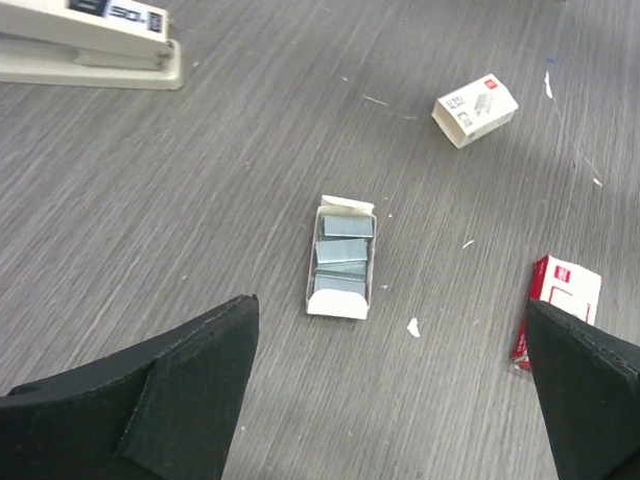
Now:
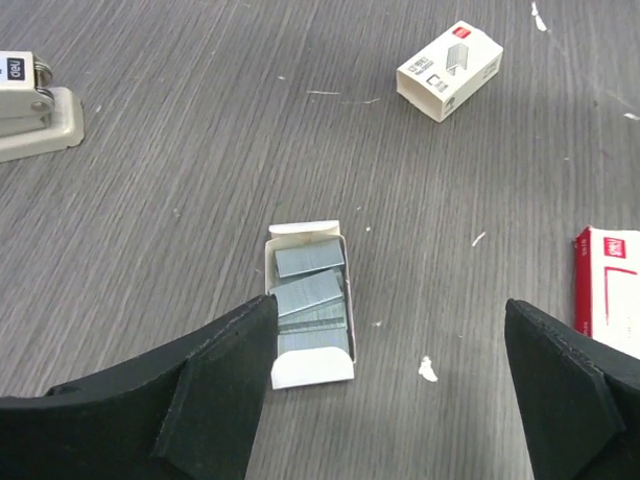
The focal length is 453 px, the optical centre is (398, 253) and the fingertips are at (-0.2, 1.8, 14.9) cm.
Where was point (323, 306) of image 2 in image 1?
[351, 264]
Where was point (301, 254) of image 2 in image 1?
[342, 221]
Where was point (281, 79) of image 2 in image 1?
[344, 80]
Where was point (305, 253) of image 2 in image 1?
[345, 221]
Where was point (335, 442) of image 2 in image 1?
[340, 362]
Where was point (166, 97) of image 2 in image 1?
[251, 69]
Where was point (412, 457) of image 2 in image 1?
[392, 384]
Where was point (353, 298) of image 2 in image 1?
[373, 264]
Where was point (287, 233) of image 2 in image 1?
[335, 203]
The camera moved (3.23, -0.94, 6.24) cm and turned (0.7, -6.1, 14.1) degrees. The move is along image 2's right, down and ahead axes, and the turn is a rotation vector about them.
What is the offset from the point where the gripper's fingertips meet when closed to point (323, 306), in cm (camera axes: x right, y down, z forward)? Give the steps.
Match in image 1: (351, 264)
Lens distortion: small
With the camera's turn undone = (351, 264) rotated by (-0.7, 6.1, -14.1) degrees = (404, 275)
Parallax in x = 404 − 323 = 81 px
Pixels from centre = 404 − 398 = 6 px
Depth = (focal length × move right − pixels from centre × move ahead) / parallax = (453 × 3.23 − 6 × 6.24) / 81 = (1463.19 − 37.44) / 81 = 1425.75 / 81 = 17.6 cm
Right of the camera = (x − centre x) × depth / focal length = (323 − 398) × 17.6 / 453 = -2.9 cm
Down from the camera = (y − centre y) × depth / focal length = (306 − 253) × 17.6 / 453 = 2.1 cm
From the fingertips = (right, down, depth) − fingertips = (-2.9, 2.1, 17.6) − (-0.2, 1.8, 14.9) = (-2.7, 0.3, 2.7) cm
Between the fingers? no
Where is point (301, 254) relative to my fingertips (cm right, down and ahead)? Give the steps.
Match in image 1: (342, 221)
Lens distortion: small
With the camera's turn undone = (342, 221) rotated by (-0.7, 6.1, -14.1) degrees = (385, 235)
Parallax in x = 385 − 301 = 84 px
Pixels from centre = 385 − 398 = -13 px
Depth = (focal length × move right − pixels from centre × move ahead) / parallax = (453 × 3.23 − (-13) × 6.24) / 84 = (1463.19 − (-81.12)) / 84 = 1544.31 / 84 = 18.4 cm
Right of the camera = (x − centre x) × depth / focal length = (301 − 398) × 18.4 / 453 = -3.9 cm
Down from the camera = (y − centre y) × depth / focal length = (254 − 253) × 18.4 / 453 = 0.0 cm
From the fingertips = (right, down, depth) − fingertips = (-3.9, 0.0, 18.4) − (-0.2, 1.8, 14.9) = (-3.7, -1.8, 3.5) cm
Between the fingers? no
